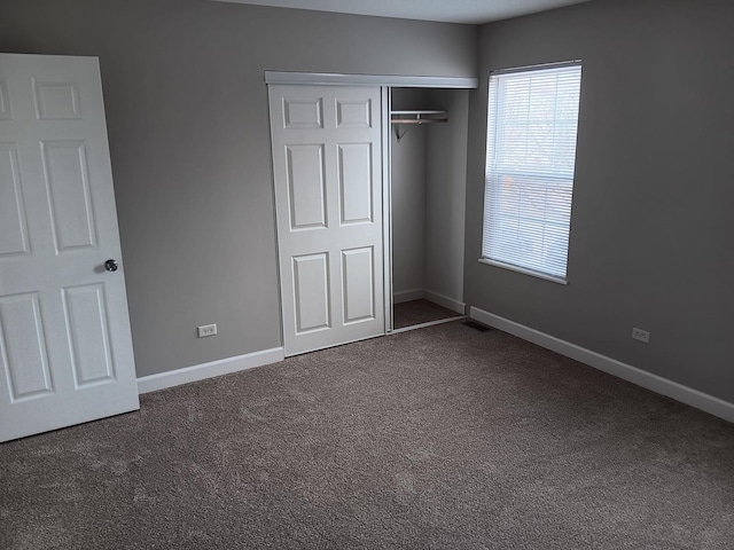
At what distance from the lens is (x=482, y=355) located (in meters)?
4.27

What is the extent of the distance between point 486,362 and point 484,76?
2300 mm

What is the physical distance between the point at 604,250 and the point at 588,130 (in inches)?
32.3

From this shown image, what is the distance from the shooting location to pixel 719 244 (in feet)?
10.5

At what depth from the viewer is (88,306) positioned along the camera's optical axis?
328 cm

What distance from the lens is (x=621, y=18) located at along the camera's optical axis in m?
3.54

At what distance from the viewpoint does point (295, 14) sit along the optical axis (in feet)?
12.5

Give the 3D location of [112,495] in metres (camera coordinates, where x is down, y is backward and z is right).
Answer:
(1.05, -2.70, -1.21)

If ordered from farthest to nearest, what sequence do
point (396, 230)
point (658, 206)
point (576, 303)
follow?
1. point (396, 230)
2. point (576, 303)
3. point (658, 206)

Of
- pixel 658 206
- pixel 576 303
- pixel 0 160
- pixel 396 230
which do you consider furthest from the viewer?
pixel 396 230

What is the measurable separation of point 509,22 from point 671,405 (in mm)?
2942

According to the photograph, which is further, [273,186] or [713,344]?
[273,186]

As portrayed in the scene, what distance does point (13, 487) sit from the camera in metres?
2.78

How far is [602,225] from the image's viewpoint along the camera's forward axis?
385 centimetres

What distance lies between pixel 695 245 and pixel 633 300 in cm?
56

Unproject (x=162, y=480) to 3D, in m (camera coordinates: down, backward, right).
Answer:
(1.02, -2.81, -1.01)

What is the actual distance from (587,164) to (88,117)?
123 inches

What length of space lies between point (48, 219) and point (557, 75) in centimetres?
340

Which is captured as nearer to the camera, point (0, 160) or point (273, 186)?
point (0, 160)

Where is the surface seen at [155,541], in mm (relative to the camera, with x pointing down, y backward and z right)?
(1123, -2398, -891)

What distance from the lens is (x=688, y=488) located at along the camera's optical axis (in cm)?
268

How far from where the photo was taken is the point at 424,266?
5711mm
